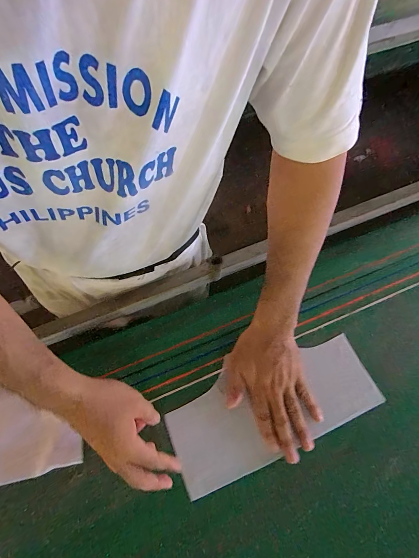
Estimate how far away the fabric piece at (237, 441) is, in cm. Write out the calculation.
Endpoints: (176, 454), (361, 361)
Real span ≈ 30.3 cm
Apparent span = √((361 - 176)² + (454 - 361)²) = 207 px
Focal length ≈ 290 px
Distance = focal length × real span / apparent span = 290 × 30.3 / 207 = 42.4 cm
